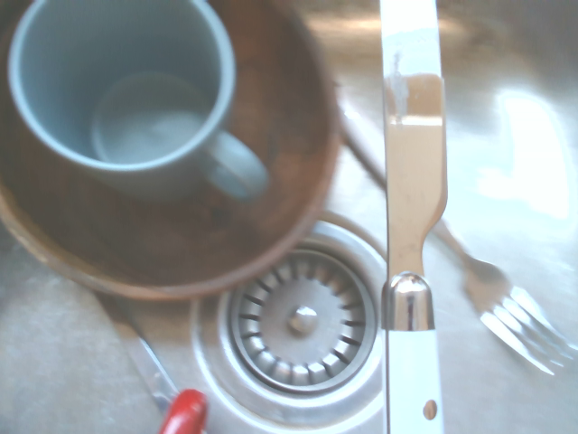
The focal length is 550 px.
**Question:** Give the depth of the grey-blue mug seen at 123,86 relative to the camera. I need it in millimeters.
**Answer:** approx. 294 mm

**Question:** How far away does the fork seen at 506,312 sit from the point where this was shot in millimeters?
**Answer:** approx. 303 mm

**Question:** The drain seen at 303,319 from the fork seen at 506,312, distance in millimeters?
**Answer:** approx. 111 mm

**Question:** How far is the brown bowl seen at 172,245 from where the picture was taken in millimeters?
**Answer:** approx. 301 mm

**Question:** i need the depth for the drain seen at 303,319
I need it in millimeters.
**Answer:** approx. 295 mm

**Question:** Using depth, how far is the brown bowl seen at 172,245 from the grey-blue mug seen at 123,86 in millimeters?
**Answer:** approx. 89 mm

